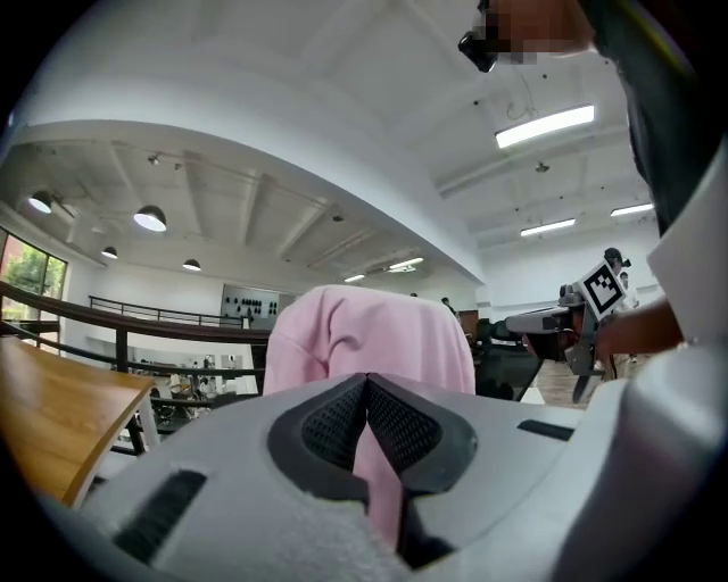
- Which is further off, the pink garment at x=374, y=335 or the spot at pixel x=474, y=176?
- Probably the spot at pixel x=474, y=176.
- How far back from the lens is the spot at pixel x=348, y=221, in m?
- Maybe 4.481 meters.
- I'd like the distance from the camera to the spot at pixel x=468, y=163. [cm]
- Roughly 237.5 centimeters.
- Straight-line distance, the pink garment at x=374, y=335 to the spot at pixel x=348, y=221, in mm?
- About 4744 millimeters apart.
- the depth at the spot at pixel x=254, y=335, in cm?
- Approximately 88.3 centimeters.
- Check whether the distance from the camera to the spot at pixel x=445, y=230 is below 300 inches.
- yes
